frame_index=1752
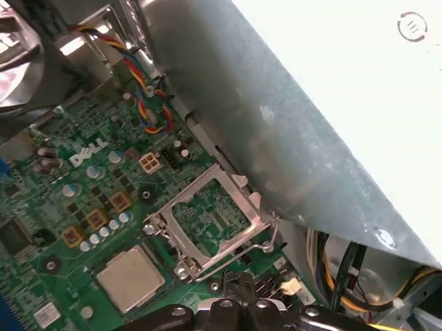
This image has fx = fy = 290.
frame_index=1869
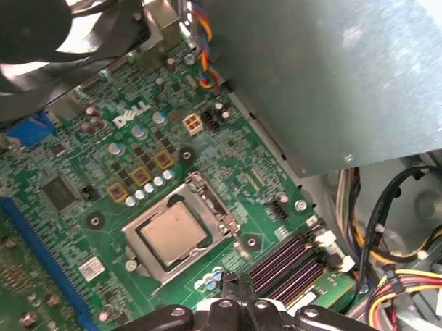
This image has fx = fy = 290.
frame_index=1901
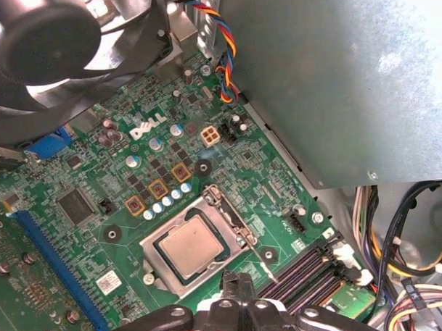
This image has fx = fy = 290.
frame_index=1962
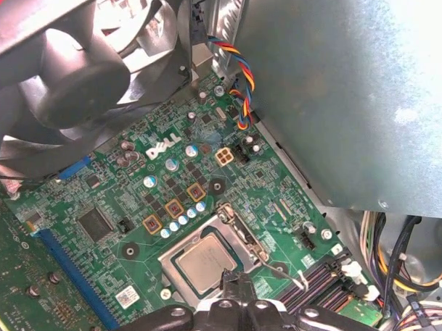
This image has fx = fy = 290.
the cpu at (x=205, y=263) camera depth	0.196 meters
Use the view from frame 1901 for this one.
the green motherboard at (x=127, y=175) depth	0.195 meters
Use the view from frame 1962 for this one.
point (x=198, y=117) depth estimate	0.212 meters
